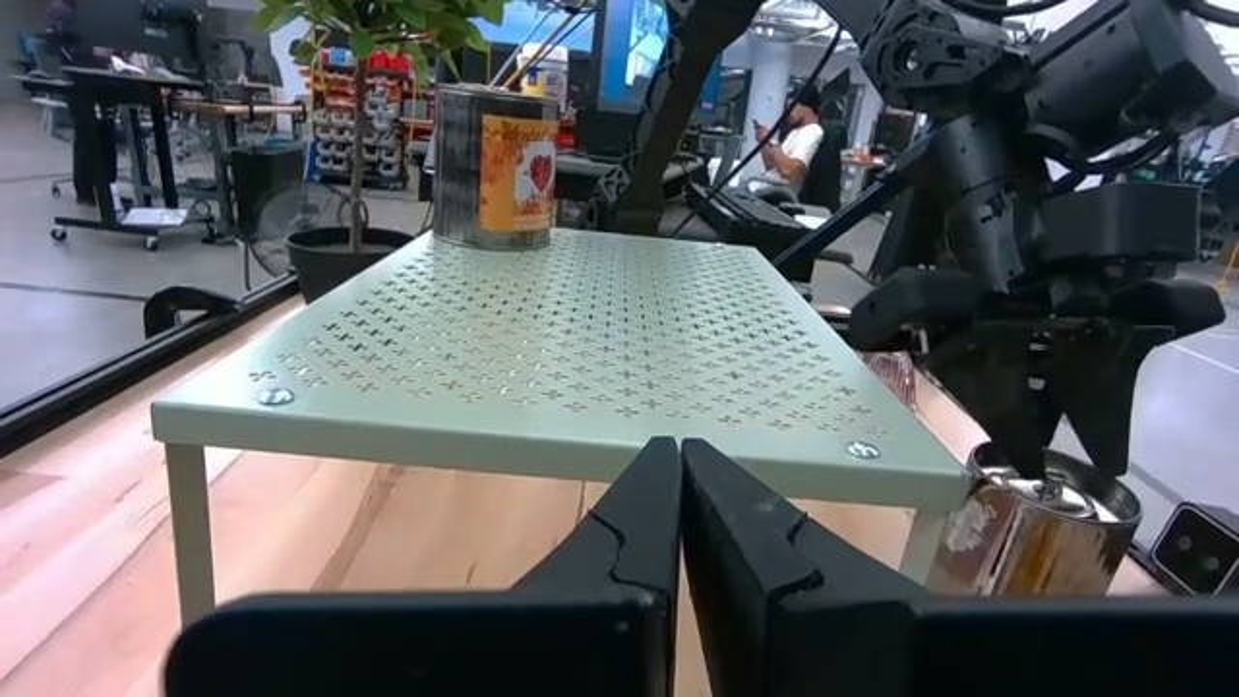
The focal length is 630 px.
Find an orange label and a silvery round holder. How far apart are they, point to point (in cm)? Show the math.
Orange label: pixel (517, 138), depth ~ 37.0 cm
Silvery round holder: pixel (471, 105), depth ~ 36.0 cm
Gap across the image ~ 3.0 cm
Depth gap = 37.0 - 36.0 = 1.0 cm
Straight-line distance = sqrt(gap across the image**2 + depth gap**2) = sqrt(3.0**2 + 1.0**2) = 3.2 cm
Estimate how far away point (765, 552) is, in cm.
6.6
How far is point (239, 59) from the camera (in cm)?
339.4
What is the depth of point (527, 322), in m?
0.264
